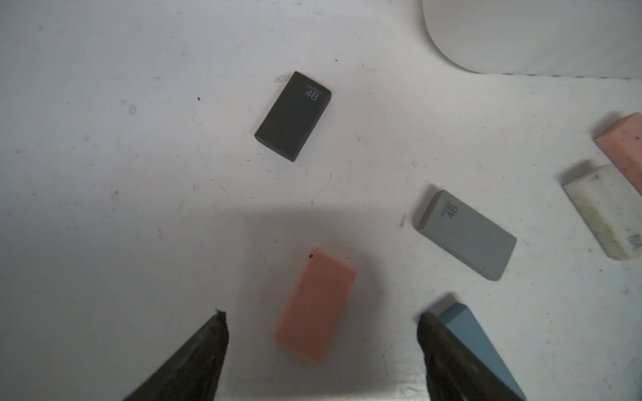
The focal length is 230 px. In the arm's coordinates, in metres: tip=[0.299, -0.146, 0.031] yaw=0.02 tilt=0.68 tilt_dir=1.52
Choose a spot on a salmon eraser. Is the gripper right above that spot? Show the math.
Salmon eraser: pixel (316, 305)
Where the gripper would land: (318, 314)
Error right in the picture ≈ -0.001 m
Error up in the picture ≈ 0.004 m
Picture right, in the arm's axes = (cos(yaw), sin(yaw)) = (cos(0.02), sin(0.02)) = (1.000, 0.020)
Picture up, in the arm's axes = (-sin(yaw), cos(yaw)) = (-0.020, 1.000)
Move = error right × picture right + error up × picture up = -0.001 × (1.000, 0.020) + 0.004 × (-0.020, 1.000) = (-0.001, 0.004) m
Goal = tip + move = (0.299, -0.146) + (-0.001, 0.004) = (0.298, -0.142) m
Length of the move = √((-0.001)² + 0.004²) = 0.004 m
Lined up (within 0.02 m)? 0.004 < 0.02, so yes
